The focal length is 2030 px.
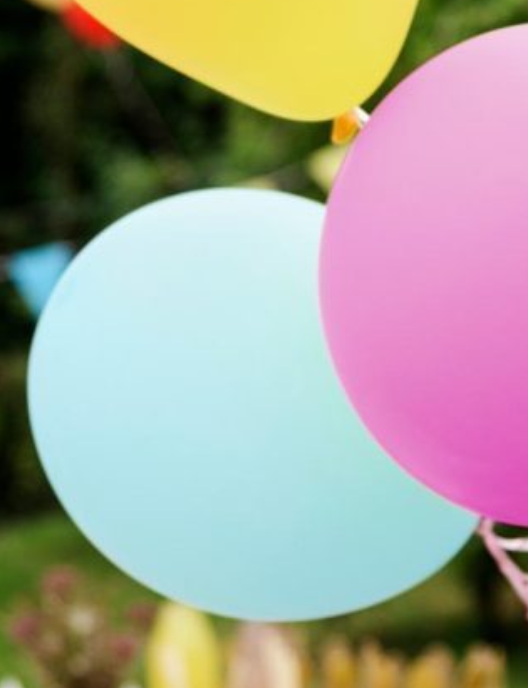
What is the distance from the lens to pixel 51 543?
11229 millimetres

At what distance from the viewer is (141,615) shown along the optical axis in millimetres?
3424

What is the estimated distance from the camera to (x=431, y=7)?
7.68 m

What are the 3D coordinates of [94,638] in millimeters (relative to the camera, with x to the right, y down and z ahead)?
(-276, 481, 3340)

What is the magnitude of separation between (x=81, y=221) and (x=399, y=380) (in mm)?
10801

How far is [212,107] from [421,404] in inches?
419

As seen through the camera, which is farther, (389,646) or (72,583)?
(389,646)

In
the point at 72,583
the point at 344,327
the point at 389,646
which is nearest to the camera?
the point at 344,327

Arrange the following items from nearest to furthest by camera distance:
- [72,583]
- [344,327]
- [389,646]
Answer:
1. [344,327]
2. [72,583]
3. [389,646]

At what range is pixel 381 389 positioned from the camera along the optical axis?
152 cm

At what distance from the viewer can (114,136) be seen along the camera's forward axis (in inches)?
504

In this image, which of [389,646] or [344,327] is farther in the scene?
[389,646]

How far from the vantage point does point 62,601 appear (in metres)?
3.32

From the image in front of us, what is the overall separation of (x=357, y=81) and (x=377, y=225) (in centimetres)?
16

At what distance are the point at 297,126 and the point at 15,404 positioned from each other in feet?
15.7

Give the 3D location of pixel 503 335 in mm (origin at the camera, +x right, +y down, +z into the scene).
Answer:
(174, -6, 1463)

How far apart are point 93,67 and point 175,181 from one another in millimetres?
3329

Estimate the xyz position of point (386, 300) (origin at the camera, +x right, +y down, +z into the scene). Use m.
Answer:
(0.09, -0.03, 1.49)

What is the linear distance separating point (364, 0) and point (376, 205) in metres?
0.16

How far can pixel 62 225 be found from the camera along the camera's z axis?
12.3 meters

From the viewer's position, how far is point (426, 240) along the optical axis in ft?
4.84

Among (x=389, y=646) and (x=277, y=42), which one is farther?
(x=389, y=646)

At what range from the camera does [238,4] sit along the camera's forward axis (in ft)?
4.97
